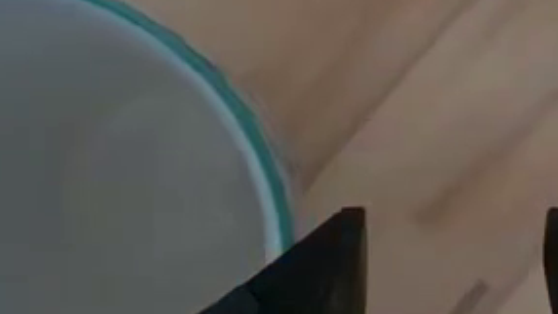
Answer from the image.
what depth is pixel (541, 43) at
about 0.183 meters

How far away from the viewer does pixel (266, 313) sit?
about 0.071 meters

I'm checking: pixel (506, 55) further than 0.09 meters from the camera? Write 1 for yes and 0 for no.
1

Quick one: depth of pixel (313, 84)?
about 0.193 meters

